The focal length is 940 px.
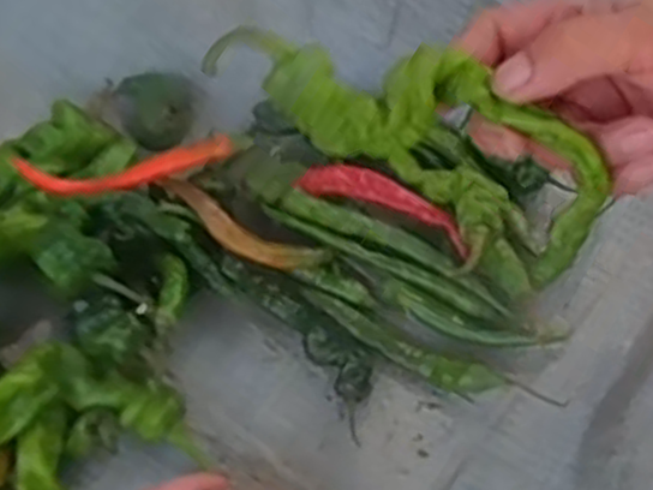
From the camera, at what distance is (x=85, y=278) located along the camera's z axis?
0.411 meters

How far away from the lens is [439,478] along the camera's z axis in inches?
16.20

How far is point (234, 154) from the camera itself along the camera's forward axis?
456mm

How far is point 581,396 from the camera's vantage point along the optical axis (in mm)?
413

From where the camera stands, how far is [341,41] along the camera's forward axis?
1.587 ft

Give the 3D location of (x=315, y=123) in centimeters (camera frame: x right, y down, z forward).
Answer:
(-0.4, -4.2, 32.3)

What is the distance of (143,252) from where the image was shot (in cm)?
43.8

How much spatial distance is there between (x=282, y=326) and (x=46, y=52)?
0.655 feet

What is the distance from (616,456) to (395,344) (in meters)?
0.111

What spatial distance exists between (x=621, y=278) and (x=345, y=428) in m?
0.145

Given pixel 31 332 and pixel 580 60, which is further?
pixel 31 332

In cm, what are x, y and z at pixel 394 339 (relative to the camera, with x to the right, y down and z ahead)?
(3.2, 4.3, 43.5)

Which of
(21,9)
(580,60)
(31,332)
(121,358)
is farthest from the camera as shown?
(21,9)

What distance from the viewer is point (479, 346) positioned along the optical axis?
0.427 metres

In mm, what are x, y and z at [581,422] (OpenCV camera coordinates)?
(112, 78, 408)

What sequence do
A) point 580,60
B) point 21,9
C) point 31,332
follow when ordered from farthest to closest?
point 21,9, point 31,332, point 580,60

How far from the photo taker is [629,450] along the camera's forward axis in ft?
1.219

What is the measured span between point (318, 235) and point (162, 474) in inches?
4.95

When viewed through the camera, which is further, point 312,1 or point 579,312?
point 312,1

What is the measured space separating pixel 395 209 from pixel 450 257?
0.035 metres

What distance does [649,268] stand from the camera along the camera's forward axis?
0.427 m

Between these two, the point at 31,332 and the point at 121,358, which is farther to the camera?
the point at 31,332

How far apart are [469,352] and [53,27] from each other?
276 mm
